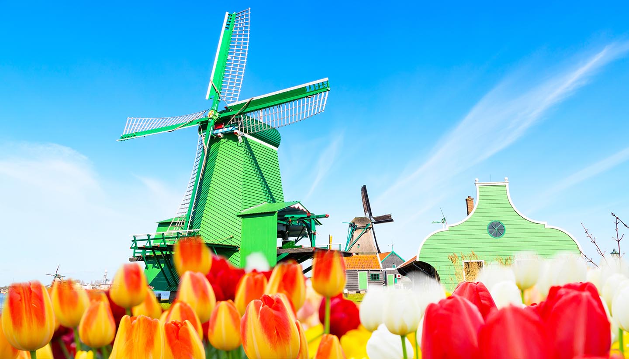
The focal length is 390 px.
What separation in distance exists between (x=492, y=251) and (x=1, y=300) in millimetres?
14317

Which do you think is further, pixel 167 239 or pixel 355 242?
pixel 355 242

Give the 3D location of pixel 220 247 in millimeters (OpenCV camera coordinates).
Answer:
(-3519, 2543, 14531)

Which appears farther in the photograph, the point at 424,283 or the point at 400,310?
the point at 424,283

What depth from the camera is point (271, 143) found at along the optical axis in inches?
735

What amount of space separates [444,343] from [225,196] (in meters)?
15.5

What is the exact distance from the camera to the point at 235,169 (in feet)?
52.2

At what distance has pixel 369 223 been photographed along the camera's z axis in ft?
94.8

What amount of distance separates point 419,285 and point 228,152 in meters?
16.0

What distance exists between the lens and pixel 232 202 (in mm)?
15367

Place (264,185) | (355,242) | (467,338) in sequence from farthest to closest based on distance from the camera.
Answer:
(355,242)
(264,185)
(467,338)

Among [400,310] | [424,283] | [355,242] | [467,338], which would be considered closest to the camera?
[467,338]

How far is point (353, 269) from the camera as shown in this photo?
2667 cm

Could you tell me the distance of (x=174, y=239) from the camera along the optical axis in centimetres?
1474

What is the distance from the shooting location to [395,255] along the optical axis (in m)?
32.5

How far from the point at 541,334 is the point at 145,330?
43 centimetres

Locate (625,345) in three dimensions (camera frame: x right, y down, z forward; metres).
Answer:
(0.55, 0.29, 0.68)

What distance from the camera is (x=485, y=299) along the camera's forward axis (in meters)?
0.56

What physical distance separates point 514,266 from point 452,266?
1331 centimetres

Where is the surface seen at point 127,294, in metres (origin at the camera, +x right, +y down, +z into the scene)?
(-0.36, 0.22, 0.75)

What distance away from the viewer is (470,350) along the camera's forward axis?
0.39 m

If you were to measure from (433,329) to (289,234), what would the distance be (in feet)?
56.1

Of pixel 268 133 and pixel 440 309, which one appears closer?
pixel 440 309
